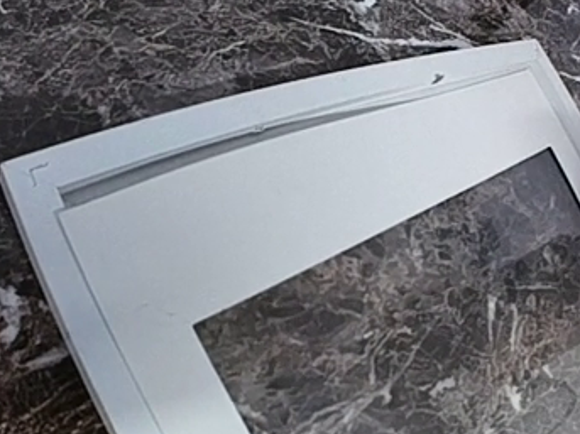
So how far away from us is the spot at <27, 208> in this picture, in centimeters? The camera is 17.1 cm from the spot at <27, 208>.
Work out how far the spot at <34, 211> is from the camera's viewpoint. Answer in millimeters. 172 mm from the camera.
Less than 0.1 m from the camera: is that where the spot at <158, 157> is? nope
